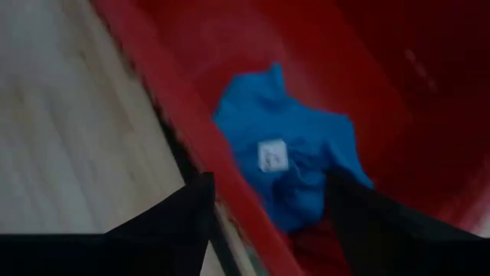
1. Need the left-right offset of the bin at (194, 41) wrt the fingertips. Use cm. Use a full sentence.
The TCP must translate sideways to align with the bin at (194, 41), by 9.2 cm left.
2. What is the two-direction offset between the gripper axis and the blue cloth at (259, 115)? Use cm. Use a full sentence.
Aligning the claw with the blue cloth at (259, 115) in the gripper's own frame takes 1.1 cm right and 4.3 cm down.
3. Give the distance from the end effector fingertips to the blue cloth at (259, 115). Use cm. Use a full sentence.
The separation between the fingertips and the blue cloth at (259, 115) measures 27.5 cm.
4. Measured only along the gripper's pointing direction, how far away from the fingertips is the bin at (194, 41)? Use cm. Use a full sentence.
Moving straight along its axis, the tool tip reaches the level of the bin at (194, 41) after 33.5 cm.
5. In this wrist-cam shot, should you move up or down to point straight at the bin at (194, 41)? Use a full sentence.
To be aimed dead at the bin at (194, 41), I should move in my camera view up.
